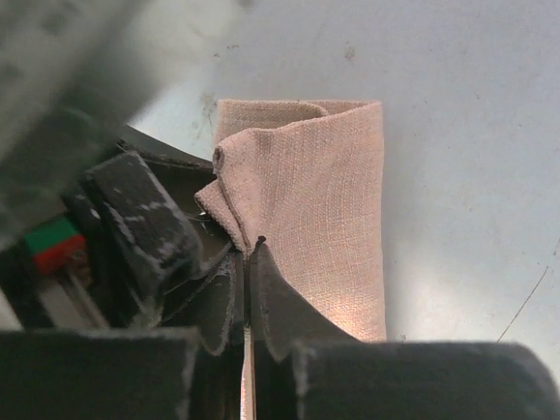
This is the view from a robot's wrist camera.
How much further from the lens than the spot at [26, 346] is the spot at [502, 264]? 0.154 meters.
How much further from the lens than the spot at [364, 296] is the spot at [244, 84]? 0.031 meters.
Please compute the straight-line distance between the spot at [483, 255] and the spot at [257, 20]. 0.147 meters.
What depth does the camera see the spot at [257, 20] at? 0.195 meters.
Find the distance between the spot at [483, 255] and the camera. 0.187 meters.
Work out how far the spot at [463, 246] is from the camera's viewpoint. 0.188 meters.
Can you measure the spot at [364, 296] to the spot at [26, 346]? 0.149 meters.
